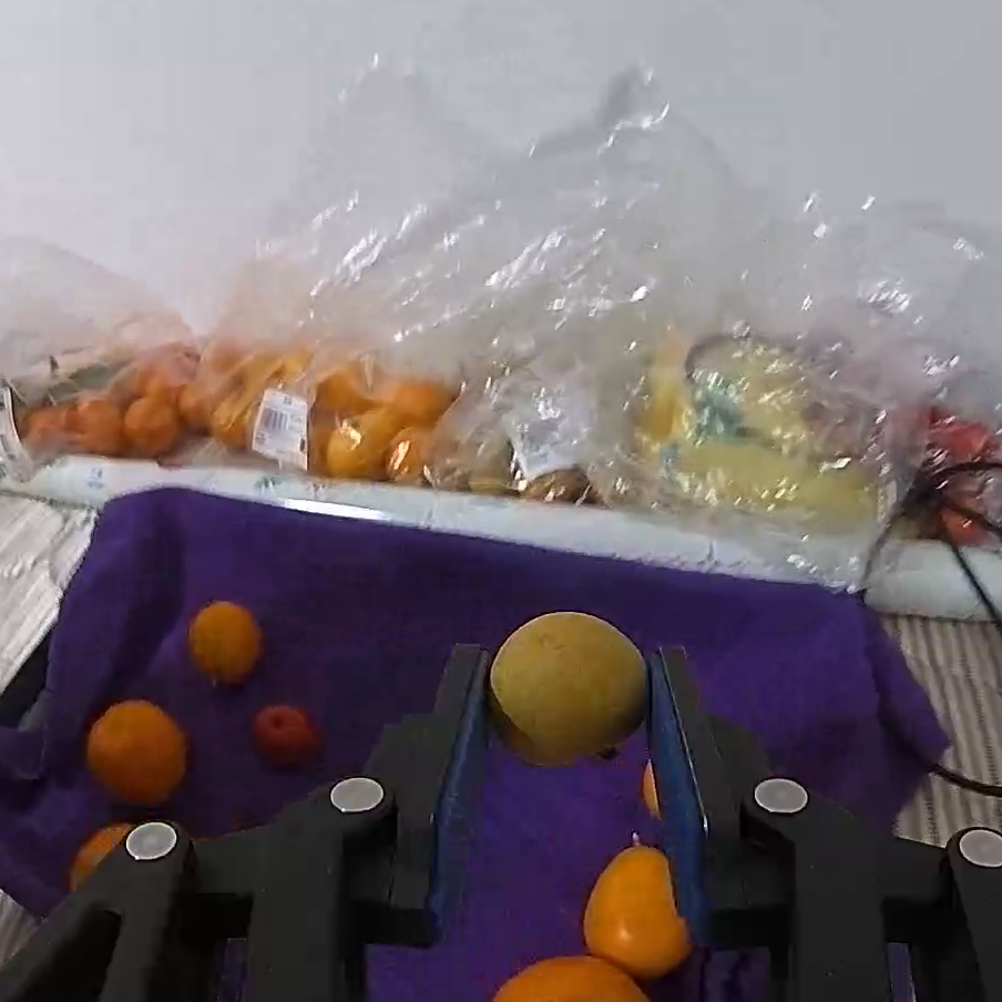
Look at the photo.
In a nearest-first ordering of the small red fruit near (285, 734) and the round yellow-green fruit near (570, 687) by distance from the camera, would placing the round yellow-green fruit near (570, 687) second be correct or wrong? wrong
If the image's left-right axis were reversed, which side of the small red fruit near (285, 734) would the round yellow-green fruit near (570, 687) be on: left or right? left
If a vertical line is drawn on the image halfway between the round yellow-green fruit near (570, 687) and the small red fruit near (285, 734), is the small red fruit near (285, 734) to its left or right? left
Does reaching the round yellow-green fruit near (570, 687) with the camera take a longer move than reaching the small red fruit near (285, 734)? no
